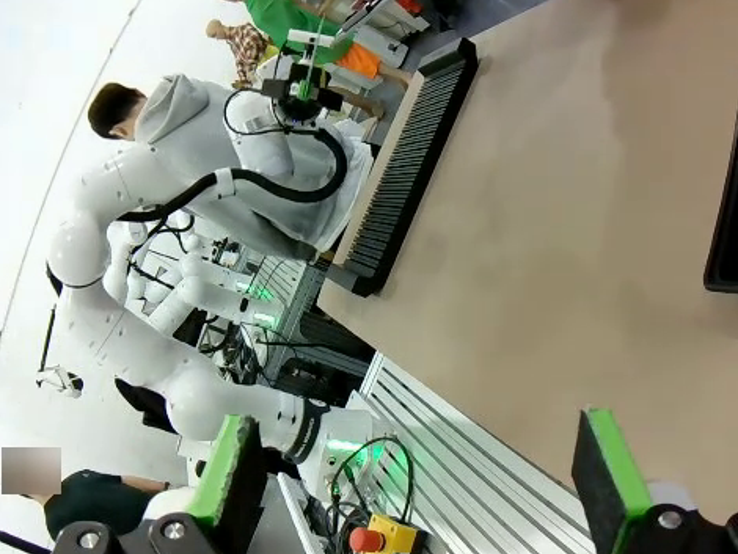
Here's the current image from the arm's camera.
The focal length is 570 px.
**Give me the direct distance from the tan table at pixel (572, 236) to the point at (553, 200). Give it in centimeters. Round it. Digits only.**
7

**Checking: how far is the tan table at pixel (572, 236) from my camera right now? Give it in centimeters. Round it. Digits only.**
54

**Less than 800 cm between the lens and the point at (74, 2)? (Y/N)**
Y

